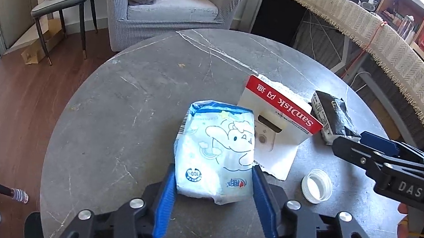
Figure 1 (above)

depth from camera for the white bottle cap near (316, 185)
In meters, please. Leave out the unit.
0.143
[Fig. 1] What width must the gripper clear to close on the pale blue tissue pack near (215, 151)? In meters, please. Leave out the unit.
0.055
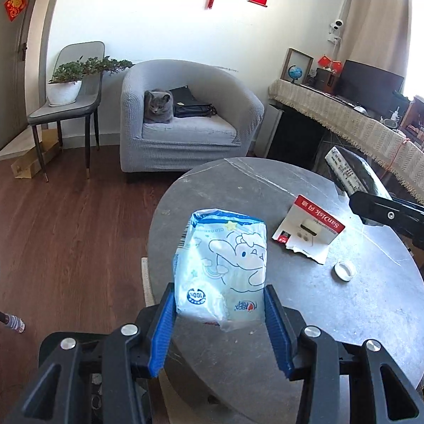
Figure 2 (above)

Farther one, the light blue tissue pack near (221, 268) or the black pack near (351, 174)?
black pack
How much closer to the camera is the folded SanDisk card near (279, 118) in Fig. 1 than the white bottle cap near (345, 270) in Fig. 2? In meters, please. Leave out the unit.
0.085
